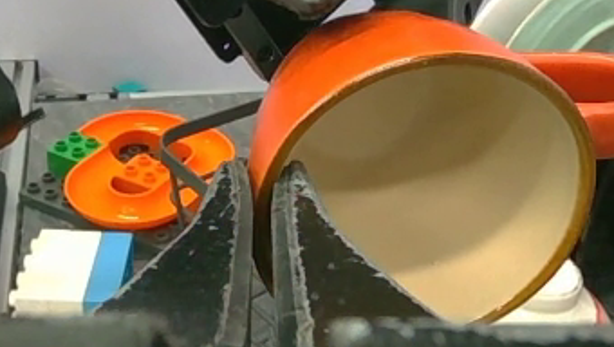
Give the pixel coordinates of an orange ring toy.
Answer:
[129, 168]

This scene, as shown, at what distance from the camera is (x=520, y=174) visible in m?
0.159

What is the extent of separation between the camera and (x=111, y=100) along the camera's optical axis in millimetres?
719

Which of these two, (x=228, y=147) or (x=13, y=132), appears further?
(x=228, y=147)

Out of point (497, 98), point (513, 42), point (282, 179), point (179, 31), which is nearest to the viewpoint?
point (282, 179)

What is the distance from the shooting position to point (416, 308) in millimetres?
82

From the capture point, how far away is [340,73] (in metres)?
0.134

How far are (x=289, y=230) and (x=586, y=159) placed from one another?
6.9 centimetres

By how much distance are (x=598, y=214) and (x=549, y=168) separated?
28.5cm

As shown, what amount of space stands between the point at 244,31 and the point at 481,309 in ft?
0.363

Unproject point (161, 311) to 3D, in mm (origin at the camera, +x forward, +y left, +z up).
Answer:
(79, 15, -14)

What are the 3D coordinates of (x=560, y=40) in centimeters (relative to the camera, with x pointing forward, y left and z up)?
(46.3, -15.0, 7.9)

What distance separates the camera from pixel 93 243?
1.591 ft

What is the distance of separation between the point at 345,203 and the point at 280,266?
0.240 feet

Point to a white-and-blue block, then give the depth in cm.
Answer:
[55,277], 45.8 cm

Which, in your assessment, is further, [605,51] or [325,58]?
[605,51]

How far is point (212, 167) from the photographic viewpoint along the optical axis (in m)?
0.582

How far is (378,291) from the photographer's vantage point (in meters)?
0.087

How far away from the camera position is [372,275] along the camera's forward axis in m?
0.093
